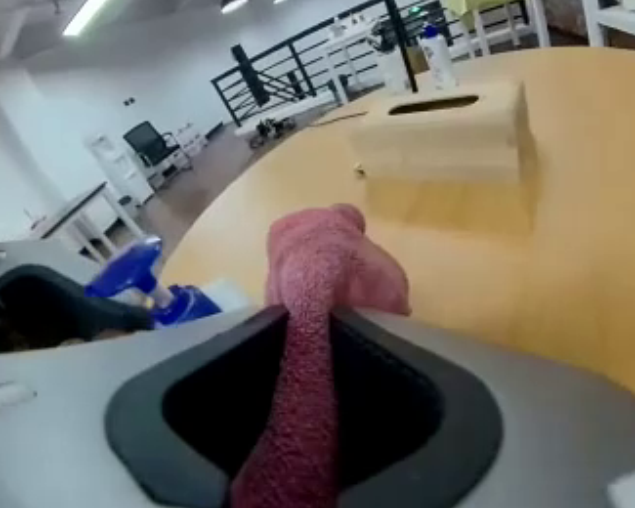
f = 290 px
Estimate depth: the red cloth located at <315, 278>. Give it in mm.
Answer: 111 mm
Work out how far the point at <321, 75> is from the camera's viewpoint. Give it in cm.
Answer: 335.4 cm
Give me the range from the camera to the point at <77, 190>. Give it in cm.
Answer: 308.8 cm
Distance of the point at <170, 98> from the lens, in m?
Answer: 4.066 m
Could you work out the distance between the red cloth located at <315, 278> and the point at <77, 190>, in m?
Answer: 4.314 m
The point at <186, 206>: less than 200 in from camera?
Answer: yes
